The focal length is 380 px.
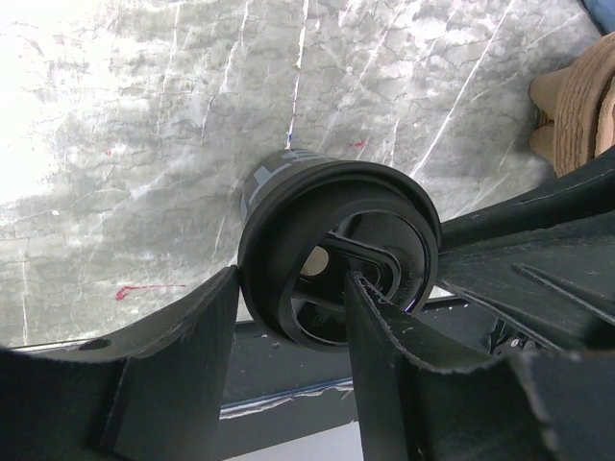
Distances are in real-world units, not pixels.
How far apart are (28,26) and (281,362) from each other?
25.4cm

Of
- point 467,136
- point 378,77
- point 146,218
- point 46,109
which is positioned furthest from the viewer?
point 467,136

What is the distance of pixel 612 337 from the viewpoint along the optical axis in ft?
0.49

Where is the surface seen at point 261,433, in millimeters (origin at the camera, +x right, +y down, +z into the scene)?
(-37, 167, 311)

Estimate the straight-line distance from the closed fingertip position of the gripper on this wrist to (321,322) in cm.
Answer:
2.3

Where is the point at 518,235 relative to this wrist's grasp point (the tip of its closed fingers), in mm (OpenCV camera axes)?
(94, -16, 5)

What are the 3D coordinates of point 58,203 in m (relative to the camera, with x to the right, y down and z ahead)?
(-0.128, -0.015, 0.192)

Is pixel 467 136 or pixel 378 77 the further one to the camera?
pixel 467 136

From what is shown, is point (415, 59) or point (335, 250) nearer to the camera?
point (335, 250)

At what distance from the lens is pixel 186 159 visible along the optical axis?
0.687 feet

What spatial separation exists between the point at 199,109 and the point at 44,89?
0.07 m

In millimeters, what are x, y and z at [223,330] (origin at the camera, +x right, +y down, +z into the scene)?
(-27, 32, 121)

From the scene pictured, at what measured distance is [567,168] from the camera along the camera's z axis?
0.27m

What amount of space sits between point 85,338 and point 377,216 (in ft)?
0.63

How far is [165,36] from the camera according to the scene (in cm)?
18.3

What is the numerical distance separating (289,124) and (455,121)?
0.430 ft

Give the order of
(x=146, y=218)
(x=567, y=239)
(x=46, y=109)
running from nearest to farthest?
(x=567, y=239)
(x=46, y=109)
(x=146, y=218)

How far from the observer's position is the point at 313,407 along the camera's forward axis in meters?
0.32

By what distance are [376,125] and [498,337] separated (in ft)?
0.93

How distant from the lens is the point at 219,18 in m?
0.19

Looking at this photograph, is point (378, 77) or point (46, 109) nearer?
point (46, 109)

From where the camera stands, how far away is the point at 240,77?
0.670ft

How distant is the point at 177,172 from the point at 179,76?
1.98 inches

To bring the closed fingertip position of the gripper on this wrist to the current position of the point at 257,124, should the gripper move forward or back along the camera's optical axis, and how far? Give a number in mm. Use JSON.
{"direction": "forward", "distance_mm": 68}

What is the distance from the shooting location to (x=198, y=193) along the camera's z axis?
0.719 ft

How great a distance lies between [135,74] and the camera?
0.603 feet

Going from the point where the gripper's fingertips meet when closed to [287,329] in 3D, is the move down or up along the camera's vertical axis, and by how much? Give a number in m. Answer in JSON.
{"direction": "down", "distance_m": 0.019}
